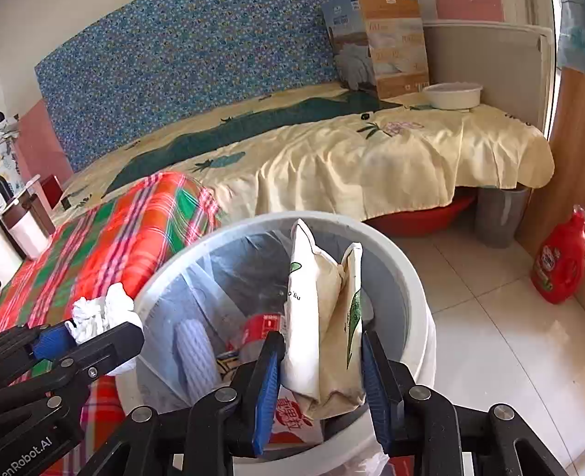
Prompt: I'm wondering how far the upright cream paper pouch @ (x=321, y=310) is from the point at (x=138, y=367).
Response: Roughly 6.5 in.

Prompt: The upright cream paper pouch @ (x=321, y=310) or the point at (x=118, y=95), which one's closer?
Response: The upright cream paper pouch @ (x=321, y=310).

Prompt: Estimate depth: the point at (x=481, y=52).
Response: Roughly 27.8 in.

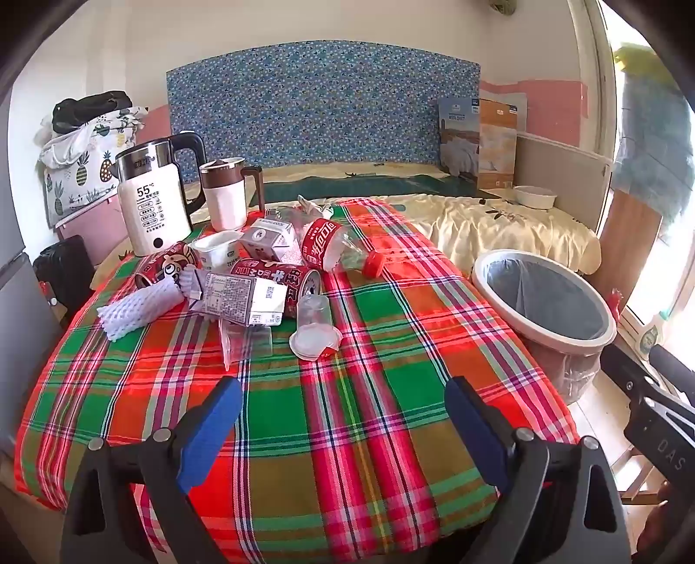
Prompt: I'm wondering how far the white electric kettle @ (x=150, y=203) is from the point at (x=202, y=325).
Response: Roughly 12.3 in.

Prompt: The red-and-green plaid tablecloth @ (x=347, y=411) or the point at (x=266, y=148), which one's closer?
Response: The red-and-green plaid tablecloth @ (x=347, y=411).

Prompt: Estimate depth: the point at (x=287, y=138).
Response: Roughly 51.6 in.

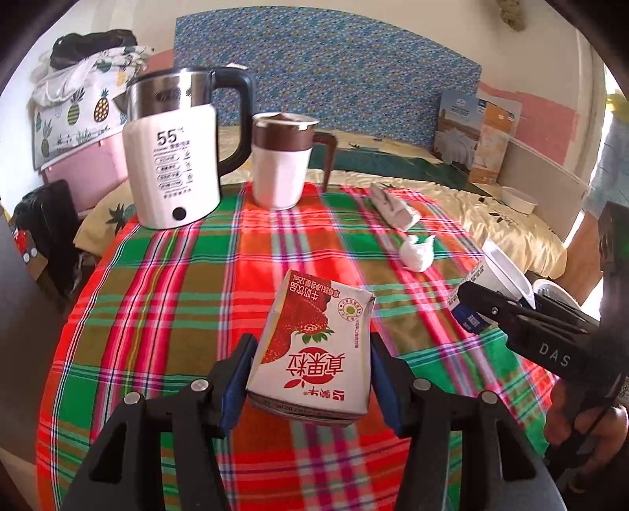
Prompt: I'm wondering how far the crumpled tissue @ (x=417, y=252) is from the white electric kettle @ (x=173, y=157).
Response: Roughly 12.3 in.

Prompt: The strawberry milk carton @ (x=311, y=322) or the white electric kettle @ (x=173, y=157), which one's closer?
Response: The strawberry milk carton.

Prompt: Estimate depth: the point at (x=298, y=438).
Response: Roughly 5.2 in.

